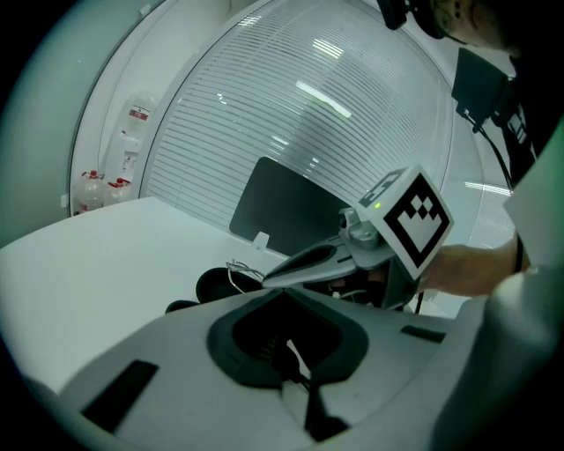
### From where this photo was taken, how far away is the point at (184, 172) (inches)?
Close to 13.0 in.

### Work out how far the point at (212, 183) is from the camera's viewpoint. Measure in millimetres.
I'd say 346 mm.

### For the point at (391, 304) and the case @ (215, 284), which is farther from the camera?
The case @ (215, 284), I'd say.

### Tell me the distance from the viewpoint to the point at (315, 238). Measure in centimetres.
Its depth is about 37.8 cm.

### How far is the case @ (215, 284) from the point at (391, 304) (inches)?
Roughly 8.9 in.

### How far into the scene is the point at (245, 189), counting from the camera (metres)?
That's 0.327 m.

